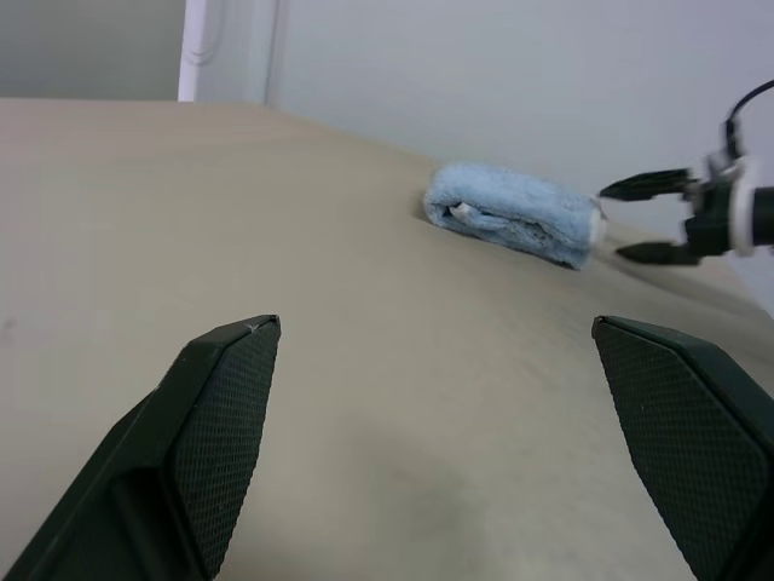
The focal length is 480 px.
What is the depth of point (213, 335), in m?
0.081
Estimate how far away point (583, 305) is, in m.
0.335
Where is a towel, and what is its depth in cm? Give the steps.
Position in the image: (514, 211)
Edges: (430, 184), (600, 237)
Size in pixels = √((600 - 430)² + (237 - 184)²) = 178 px
Actual size ≈ 15.1 cm
Depth = focal length × actual size / size in pixels = 480 × 15.1 / 178 = 40.7 cm
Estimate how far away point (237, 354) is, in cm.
8.0
